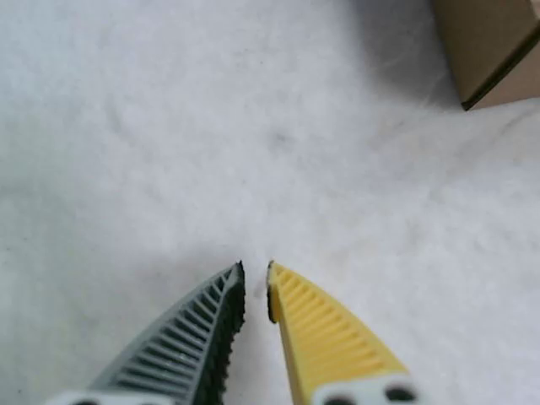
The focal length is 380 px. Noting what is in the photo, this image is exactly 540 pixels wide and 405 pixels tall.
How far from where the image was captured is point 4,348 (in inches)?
5.97

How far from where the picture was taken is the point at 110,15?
0.177 m

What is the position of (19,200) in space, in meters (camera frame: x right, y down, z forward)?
(-0.106, -0.001, 0.162)

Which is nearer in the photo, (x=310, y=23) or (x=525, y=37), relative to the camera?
(x=525, y=37)

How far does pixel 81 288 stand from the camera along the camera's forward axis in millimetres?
154

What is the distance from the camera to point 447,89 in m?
0.159

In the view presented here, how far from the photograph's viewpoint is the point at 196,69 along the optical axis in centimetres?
16.9

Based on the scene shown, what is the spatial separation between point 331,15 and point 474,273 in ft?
0.407

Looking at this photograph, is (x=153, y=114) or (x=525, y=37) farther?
(x=153, y=114)

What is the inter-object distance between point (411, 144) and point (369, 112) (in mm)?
22

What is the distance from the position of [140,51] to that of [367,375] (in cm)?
15.9

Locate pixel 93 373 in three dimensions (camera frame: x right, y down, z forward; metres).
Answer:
(-0.069, 0.066, 0.149)

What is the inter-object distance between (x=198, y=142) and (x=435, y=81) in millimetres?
103

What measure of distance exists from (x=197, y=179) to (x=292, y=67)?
64mm

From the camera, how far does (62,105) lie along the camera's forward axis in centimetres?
17.0

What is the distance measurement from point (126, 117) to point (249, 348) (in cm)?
11.0

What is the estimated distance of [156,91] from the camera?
0.552ft

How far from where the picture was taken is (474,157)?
15.5 centimetres

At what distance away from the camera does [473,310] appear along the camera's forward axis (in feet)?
0.473

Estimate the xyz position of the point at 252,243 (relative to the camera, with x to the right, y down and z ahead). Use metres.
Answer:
(-0.007, 0.016, 0.154)
